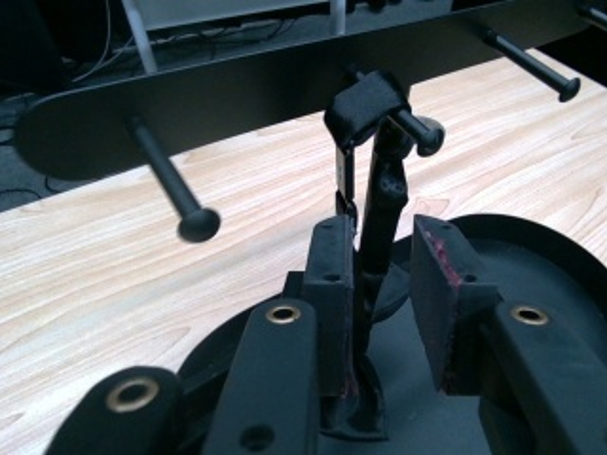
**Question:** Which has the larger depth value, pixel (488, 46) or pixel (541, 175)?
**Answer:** pixel (541, 175)

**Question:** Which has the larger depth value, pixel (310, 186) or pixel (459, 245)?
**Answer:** pixel (310, 186)

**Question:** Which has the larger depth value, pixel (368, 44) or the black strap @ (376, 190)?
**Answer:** black strap @ (376, 190)

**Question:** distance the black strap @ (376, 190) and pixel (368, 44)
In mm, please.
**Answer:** 50

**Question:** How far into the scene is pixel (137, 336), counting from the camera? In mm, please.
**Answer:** 277

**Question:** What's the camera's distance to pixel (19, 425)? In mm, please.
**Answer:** 245

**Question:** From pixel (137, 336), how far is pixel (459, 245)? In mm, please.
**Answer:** 246

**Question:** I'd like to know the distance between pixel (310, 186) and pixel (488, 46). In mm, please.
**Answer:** 218

